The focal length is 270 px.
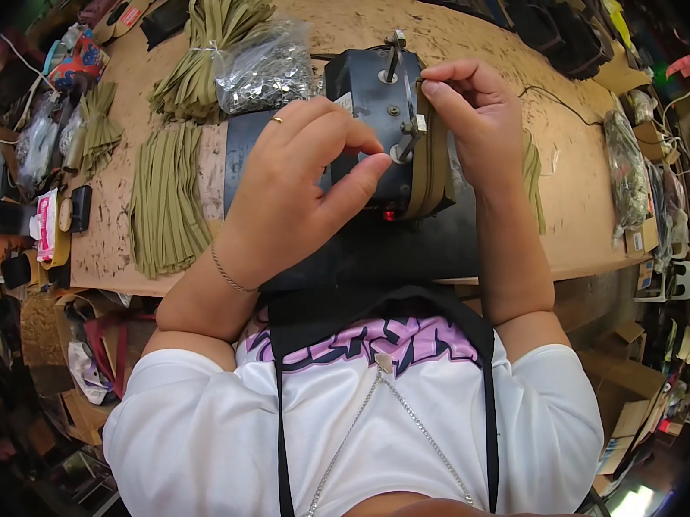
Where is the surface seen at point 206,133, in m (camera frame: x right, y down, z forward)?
(-0.251, -0.227, 0.396)

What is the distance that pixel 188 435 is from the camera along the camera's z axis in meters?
0.12

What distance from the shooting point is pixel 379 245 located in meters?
0.38

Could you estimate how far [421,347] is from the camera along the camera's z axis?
0.23 metres

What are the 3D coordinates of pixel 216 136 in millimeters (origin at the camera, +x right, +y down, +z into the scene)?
(-228, -217, 395)

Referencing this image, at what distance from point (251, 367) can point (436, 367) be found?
15.6cm

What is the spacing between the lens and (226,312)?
220mm

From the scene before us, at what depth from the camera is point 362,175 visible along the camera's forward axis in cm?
16.1

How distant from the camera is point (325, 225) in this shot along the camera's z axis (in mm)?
167

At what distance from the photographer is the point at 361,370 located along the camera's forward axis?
0.663 ft

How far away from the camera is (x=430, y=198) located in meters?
0.23

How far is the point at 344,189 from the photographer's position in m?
0.16

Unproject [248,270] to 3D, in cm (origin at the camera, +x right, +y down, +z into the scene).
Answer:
(-6.8, 0.9, 17.9)

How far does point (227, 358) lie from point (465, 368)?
231mm
